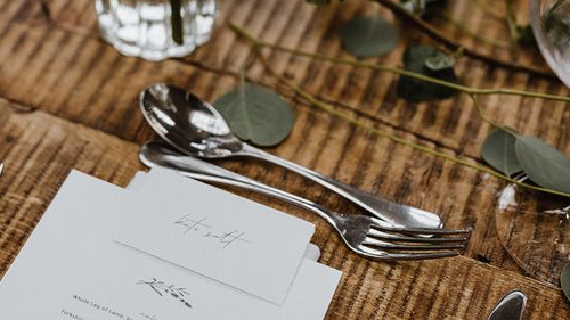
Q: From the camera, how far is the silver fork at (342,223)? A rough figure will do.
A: 70cm from the camera.
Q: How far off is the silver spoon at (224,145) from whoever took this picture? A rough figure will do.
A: 74cm from the camera.
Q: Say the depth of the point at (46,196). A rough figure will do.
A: I'd estimate 72cm.
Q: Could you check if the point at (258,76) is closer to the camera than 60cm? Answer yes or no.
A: no
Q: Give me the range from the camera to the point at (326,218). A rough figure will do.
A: About 71cm from the camera.
